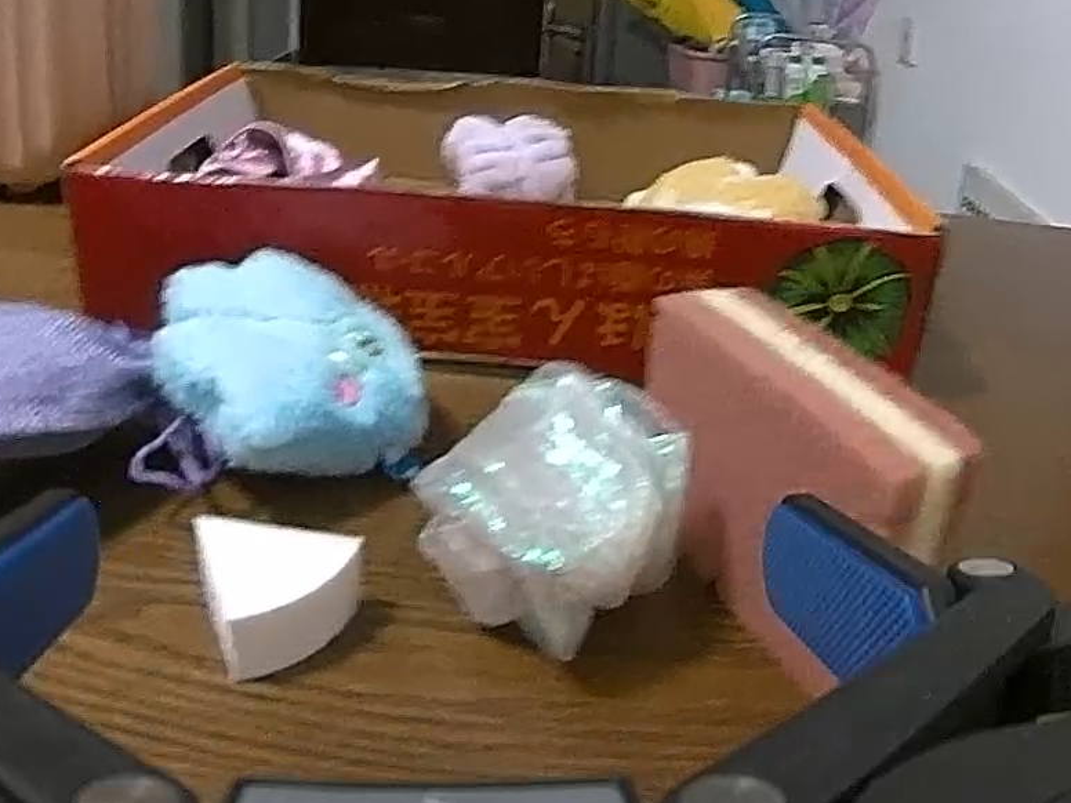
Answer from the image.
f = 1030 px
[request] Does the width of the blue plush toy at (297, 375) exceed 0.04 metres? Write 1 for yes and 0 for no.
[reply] 1
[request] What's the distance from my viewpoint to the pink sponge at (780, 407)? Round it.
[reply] 23 centimetres
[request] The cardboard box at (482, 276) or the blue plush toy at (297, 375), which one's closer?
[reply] The blue plush toy
